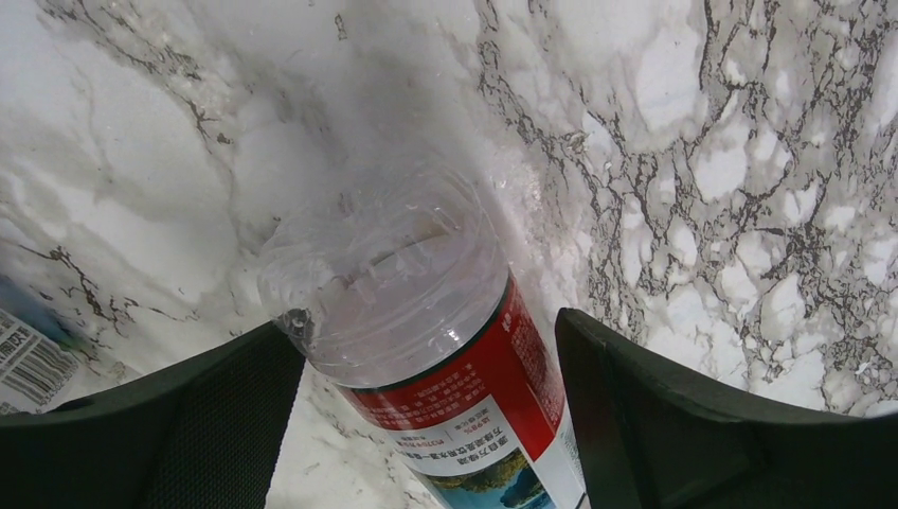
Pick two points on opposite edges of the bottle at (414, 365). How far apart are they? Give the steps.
Physical size ≈ 5.4 cm
Opposite edges: (347, 397), (527, 313)
Apparent size = √((527 − 347)² + (397 − 313)²) = 199 px
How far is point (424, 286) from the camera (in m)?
0.11
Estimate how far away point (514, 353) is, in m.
0.12
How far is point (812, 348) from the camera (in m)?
0.23
